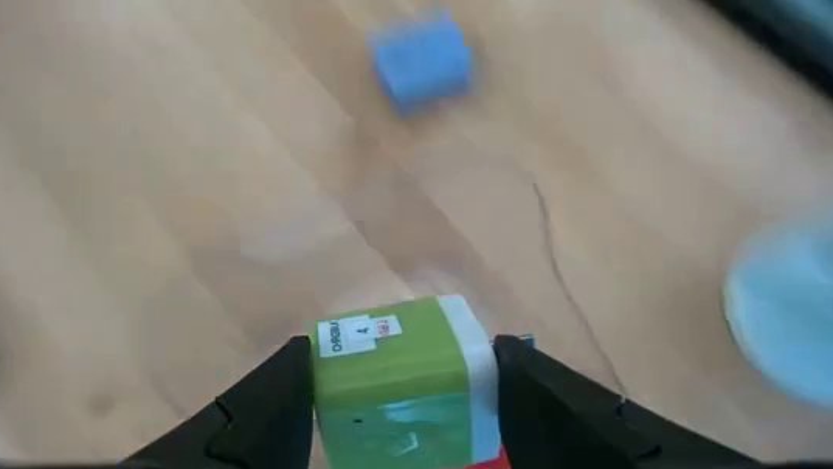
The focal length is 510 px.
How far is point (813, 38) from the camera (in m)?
0.317
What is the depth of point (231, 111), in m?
0.338
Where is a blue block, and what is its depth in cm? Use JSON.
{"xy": [421, 53], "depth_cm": 31.3}
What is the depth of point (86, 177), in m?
0.329
